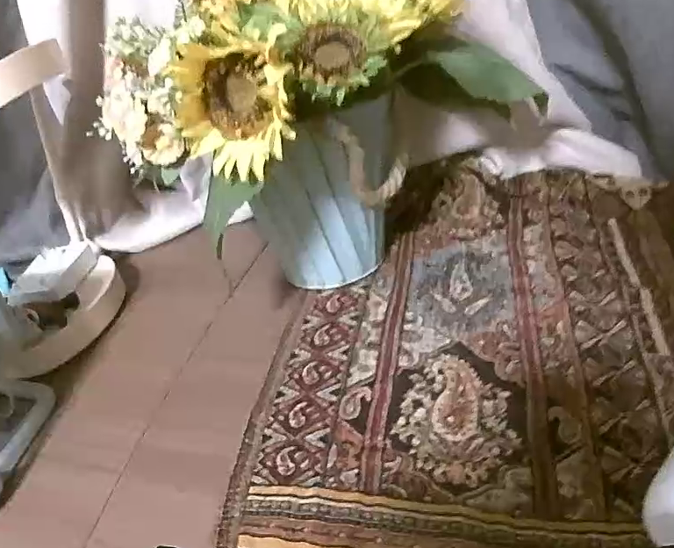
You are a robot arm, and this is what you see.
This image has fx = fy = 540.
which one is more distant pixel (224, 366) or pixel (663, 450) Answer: pixel (224, 366)
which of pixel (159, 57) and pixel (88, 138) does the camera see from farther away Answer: pixel (88, 138)
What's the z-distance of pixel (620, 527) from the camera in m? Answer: 0.237 metres
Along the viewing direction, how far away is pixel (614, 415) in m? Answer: 0.299 metres
